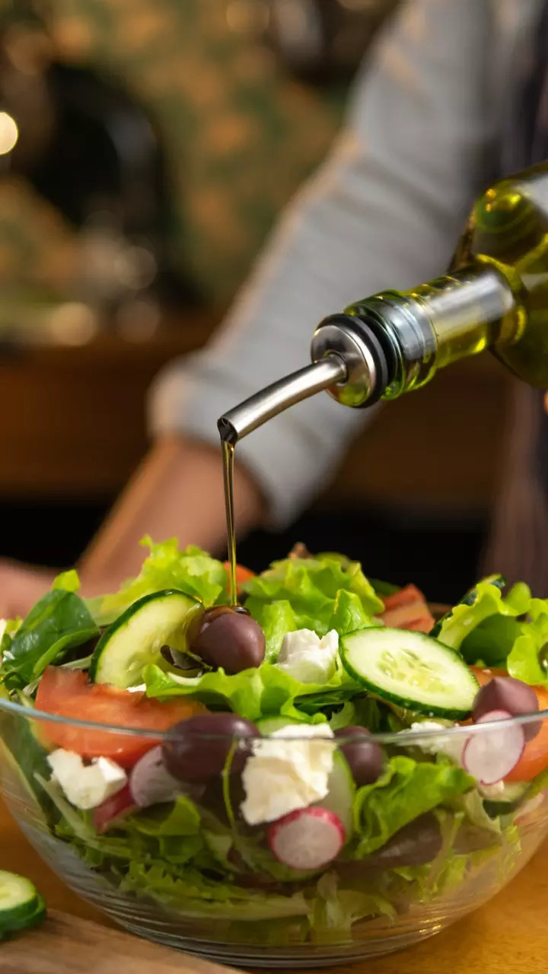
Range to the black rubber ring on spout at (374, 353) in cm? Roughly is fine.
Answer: From the viewpoint of this photo, the black rubber ring on spout at (374, 353) is 62 centimeters away.
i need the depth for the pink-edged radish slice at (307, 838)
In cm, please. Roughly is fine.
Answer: From the viewpoint of this photo, the pink-edged radish slice at (307, 838) is 55 centimeters away.
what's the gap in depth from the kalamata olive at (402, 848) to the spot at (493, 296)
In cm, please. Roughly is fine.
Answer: Along the depth axis, the spot at (493, 296) lies beyond the kalamata olive at (402, 848) by 13 centimeters.
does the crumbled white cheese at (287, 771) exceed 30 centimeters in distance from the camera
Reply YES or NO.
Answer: YES
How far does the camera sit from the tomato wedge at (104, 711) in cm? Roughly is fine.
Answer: From the lens, the tomato wedge at (104, 711) is about 59 centimeters away.
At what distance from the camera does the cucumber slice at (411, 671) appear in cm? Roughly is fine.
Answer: Along the camera's viewing axis, the cucumber slice at (411, 671) is 59 centimeters out.
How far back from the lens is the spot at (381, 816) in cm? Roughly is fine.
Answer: The camera is separated from the spot at (381, 816) by 55 centimeters.
